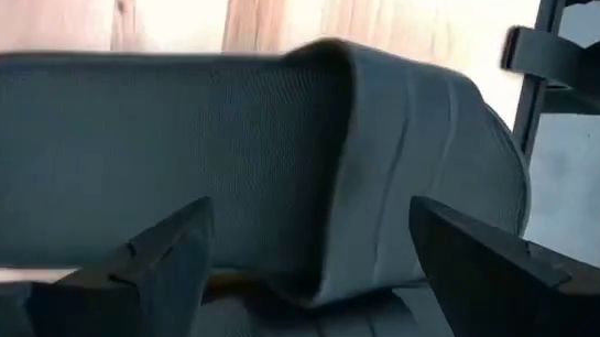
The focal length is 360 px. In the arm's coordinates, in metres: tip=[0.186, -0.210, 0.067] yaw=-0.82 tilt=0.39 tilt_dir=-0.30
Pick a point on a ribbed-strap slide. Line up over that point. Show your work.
Ribbed-strap slide: pixel (257, 166)
Where the gripper would land: (260, 169)
Error right in the picture ≈ -0.001 m
Error up in the picture ≈ 0.001 m
Picture right, in the arm's axes = (cos(yaw), sin(yaw)) = (cos(-0.82), sin(-0.82)) = (0.682, -0.731)
Picture up, in the arm's axes = (-sin(yaw), cos(yaw)) = (0.731, 0.682)
Move = error right * picture right + error up * picture up = -0.001 * (0.682, -0.731) + 0.001 * (0.731, 0.682) = (0.000, 0.001) m
New position = tip + move = (0.186, -0.210) + (0.000, 0.001) = (0.186, -0.209) m
Distance to move = sqrt(0.000^2 + 0.001^2) = 0.001 m
Lined up before the move (within 0.02 m)? 0.001 < 0.02, so yes
